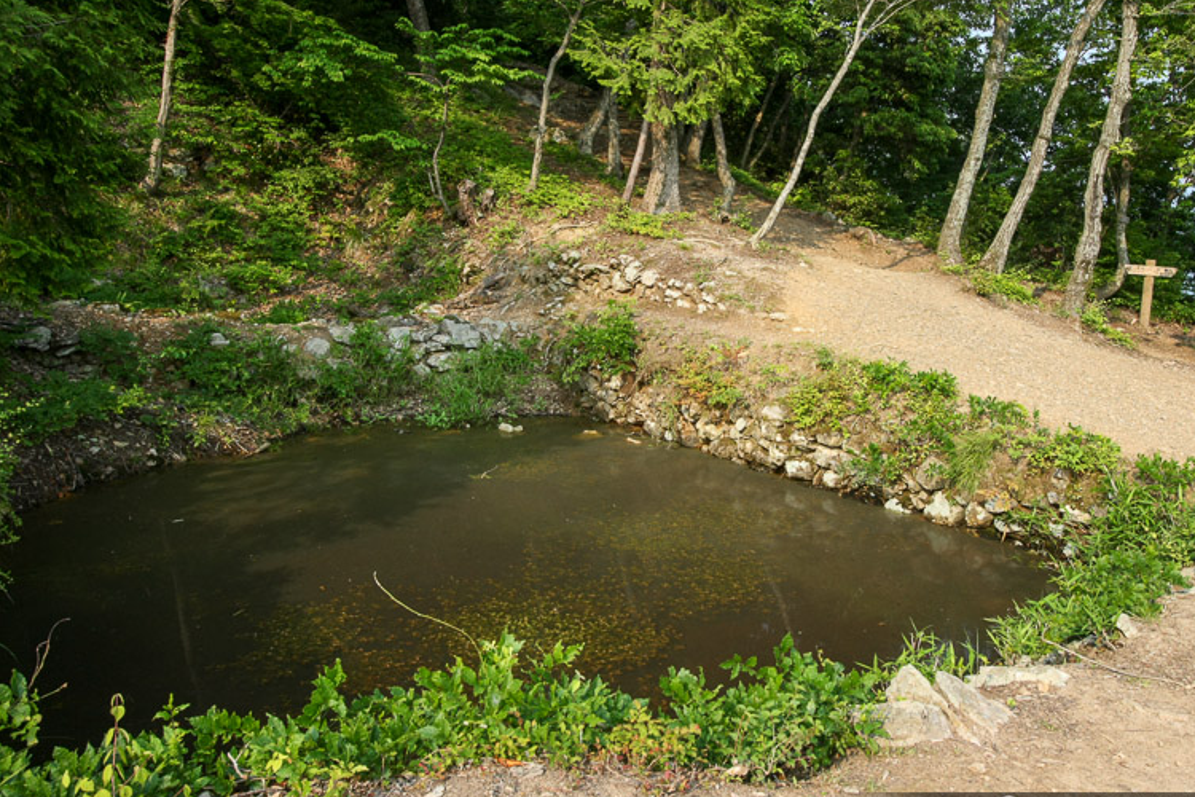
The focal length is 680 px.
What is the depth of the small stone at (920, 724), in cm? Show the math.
Edges: (882, 725), (950, 725)
Physical size ≈ 33.6 cm
Size in pixels = 950 − 882 = 68 px
Depth = focal length × physical size ÷ size in pixels = 680 × 33.6 ÷ 68 = 336.0 cm
